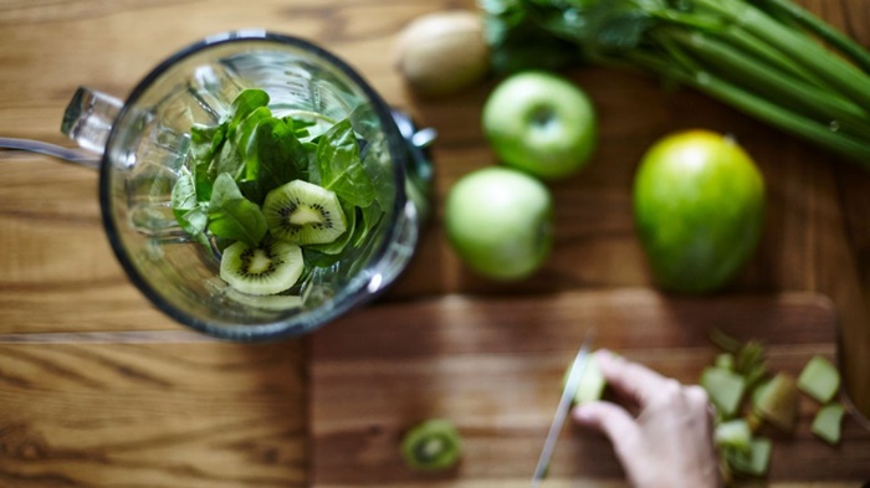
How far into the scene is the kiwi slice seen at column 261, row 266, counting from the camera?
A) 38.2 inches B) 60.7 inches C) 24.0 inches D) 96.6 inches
C)
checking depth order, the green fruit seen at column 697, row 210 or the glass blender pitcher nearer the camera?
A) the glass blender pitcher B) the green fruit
A)
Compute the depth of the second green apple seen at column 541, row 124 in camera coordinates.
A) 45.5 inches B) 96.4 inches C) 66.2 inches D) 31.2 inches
D)
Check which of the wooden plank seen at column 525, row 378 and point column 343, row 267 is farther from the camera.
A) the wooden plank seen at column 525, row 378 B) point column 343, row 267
A)
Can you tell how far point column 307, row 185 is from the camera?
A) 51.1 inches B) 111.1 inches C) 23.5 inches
C)
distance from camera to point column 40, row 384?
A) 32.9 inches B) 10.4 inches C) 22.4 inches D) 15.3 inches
A)
